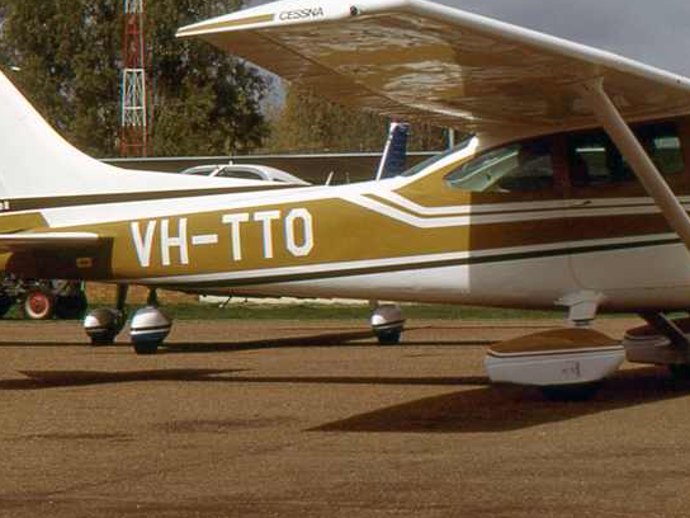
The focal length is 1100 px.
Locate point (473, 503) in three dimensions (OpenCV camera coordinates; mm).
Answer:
(609, 1153, 5227)

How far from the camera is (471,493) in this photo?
17.9 ft

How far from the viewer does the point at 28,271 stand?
41.2 feet

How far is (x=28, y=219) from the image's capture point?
42.0 ft

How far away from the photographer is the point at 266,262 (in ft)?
35.9

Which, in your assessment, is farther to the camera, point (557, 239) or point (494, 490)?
point (557, 239)

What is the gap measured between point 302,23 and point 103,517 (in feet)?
9.65

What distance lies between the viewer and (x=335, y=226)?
1054cm

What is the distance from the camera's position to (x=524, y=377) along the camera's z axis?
857cm

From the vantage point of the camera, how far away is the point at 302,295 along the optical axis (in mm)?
10993

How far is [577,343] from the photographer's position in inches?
338

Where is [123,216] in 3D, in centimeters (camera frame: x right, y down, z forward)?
(-234, -46, 1209)

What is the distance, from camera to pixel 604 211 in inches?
364

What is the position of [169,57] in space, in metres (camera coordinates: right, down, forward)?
(-8.50, -9.80, 54.65)

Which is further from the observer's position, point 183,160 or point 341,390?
point 183,160

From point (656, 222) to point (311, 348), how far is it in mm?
7160

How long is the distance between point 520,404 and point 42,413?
3.83 metres

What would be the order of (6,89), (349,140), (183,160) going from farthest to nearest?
(349,140)
(183,160)
(6,89)

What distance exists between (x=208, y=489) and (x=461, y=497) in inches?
52.6

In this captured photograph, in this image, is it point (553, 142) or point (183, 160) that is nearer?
point (553, 142)

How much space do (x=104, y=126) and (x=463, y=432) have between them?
49.6 metres

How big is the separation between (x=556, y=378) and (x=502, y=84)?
2.34 metres

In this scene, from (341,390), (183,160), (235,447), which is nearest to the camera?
(235,447)
